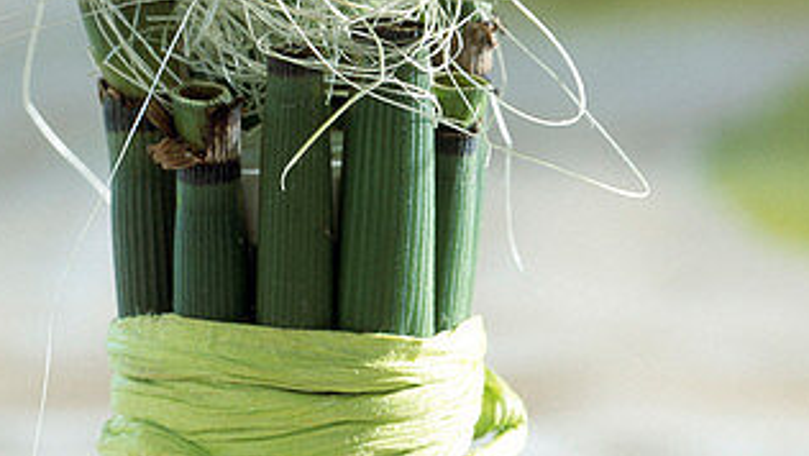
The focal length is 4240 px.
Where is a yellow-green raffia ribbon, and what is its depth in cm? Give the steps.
Location: (303, 426)
Edge pixels: (111, 418), (520, 431)
Apparent size = √((520 − 111)² + (431 − 418)²) = 409 px
True size ≈ 3.5 cm
Distance = focal length × true size / apparent size = 4240 × 3.5 / 409 = 36.3 cm
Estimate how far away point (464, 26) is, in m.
0.370
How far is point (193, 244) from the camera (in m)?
0.364
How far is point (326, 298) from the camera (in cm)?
36.3
